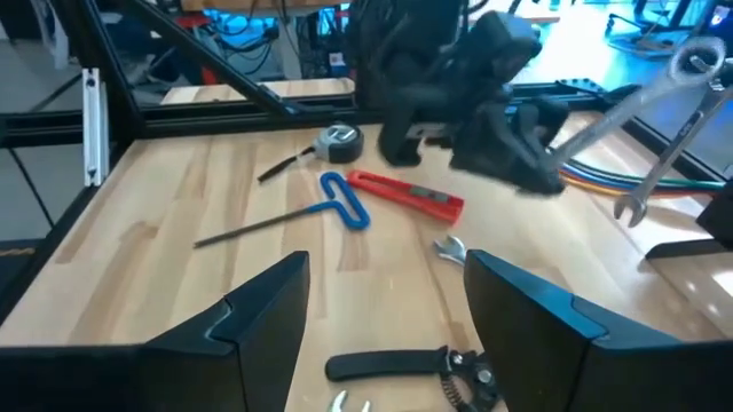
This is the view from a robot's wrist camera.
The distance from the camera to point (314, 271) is 35.5 cm.
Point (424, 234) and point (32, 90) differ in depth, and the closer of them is point (424, 234).
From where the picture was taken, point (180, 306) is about 32.6 cm away.
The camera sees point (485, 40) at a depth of 28.7 cm.
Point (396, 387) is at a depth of 27.2 cm.
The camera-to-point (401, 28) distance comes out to 33.2 cm.
